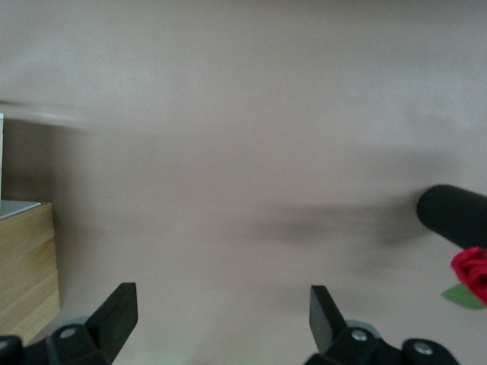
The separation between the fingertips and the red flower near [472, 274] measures 270 millimetres.
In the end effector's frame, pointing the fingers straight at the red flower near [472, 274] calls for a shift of 238 millimetres to the right and 46 millimetres down.
